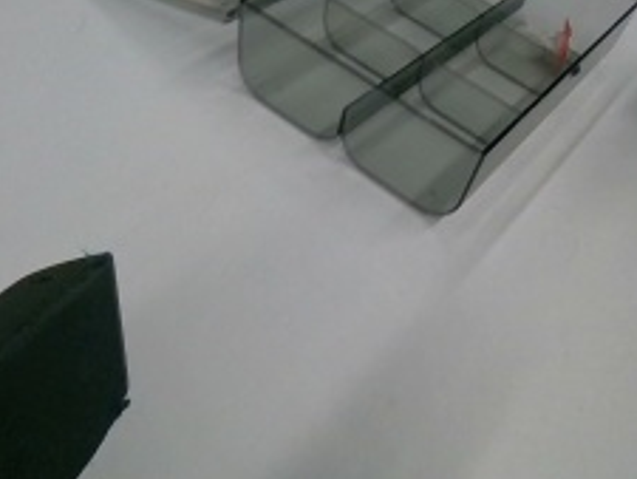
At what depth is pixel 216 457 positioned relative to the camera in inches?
7.52

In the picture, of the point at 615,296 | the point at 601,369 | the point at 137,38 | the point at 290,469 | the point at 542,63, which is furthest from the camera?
the point at 542,63

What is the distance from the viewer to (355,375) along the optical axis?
0.700 feet

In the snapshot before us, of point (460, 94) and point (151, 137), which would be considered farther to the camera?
point (460, 94)

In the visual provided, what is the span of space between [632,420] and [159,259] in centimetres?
18.3

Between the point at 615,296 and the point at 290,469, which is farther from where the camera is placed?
the point at 615,296

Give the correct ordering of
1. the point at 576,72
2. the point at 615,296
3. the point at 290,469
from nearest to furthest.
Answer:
1. the point at 290,469
2. the point at 615,296
3. the point at 576,72

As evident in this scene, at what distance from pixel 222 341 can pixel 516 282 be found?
120 millimetres

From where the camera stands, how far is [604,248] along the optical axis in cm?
26.6

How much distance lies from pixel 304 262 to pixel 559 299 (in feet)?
0.34

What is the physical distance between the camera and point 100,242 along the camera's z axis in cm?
23.2

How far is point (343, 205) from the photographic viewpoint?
25.9 cm

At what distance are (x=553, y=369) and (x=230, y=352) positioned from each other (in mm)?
119

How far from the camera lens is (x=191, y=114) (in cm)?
27.8

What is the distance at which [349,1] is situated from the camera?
0.33 m

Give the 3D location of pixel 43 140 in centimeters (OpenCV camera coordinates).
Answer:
(-11.0, -4.0, 25.7)

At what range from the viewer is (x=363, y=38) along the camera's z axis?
0.993ft

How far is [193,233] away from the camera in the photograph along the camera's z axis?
24.0 centimetres

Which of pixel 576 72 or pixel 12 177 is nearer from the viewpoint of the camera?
pixel 12 177

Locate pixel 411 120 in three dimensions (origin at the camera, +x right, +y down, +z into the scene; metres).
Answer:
(0.036, -0.046, 0.233)

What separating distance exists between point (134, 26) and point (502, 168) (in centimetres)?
19.3

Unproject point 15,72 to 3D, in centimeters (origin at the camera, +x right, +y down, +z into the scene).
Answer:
(-13.2, -7.3, 27.9)
